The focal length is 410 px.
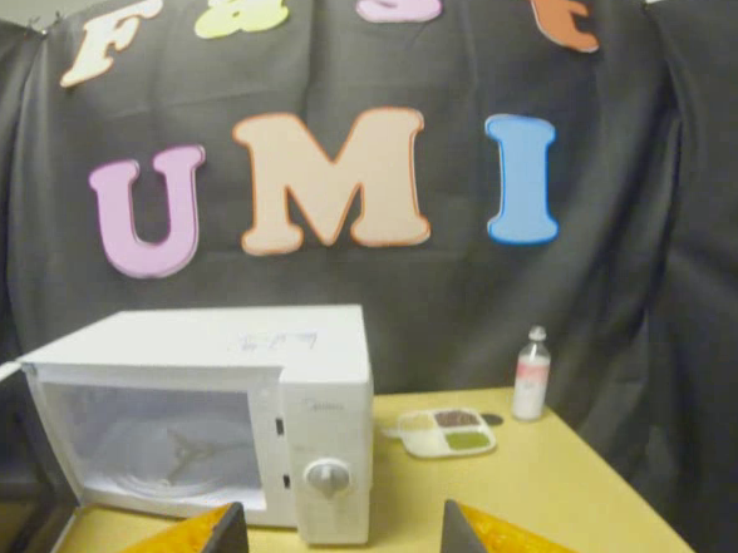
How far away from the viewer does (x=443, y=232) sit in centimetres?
82.8

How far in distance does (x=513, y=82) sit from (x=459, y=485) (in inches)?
36.24

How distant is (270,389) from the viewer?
369 mm

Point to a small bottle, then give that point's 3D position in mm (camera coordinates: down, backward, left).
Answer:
[531,373], at (194, -689, -306)

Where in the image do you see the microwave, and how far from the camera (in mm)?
[247,384], 367 mm

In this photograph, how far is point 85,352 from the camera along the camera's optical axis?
0.412m

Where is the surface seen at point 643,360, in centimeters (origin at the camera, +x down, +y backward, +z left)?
(21.6, -87.0, -73.4)

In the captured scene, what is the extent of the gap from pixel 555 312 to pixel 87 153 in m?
1.144

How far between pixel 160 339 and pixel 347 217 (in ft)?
1.501

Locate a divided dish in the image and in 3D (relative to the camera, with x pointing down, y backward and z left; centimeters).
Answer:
(444, 433), at (30.5, -64.2, -13.6)

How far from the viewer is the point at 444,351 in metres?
0.862

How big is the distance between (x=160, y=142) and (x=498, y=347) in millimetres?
901

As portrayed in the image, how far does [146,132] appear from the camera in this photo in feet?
2.397

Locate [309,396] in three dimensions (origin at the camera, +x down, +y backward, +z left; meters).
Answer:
(0.120, -0.339, 0.053)

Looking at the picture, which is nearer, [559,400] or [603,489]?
[603,489]

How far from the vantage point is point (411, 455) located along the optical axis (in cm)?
59.2

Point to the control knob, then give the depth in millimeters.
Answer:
(328,478), 340 millimeters

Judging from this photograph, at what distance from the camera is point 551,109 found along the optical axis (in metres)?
0.789

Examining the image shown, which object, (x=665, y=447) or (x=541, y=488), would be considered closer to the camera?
(x=541, y=488)

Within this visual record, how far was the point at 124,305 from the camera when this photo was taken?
2.516ft

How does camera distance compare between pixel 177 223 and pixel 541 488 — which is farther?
pixel 177 223
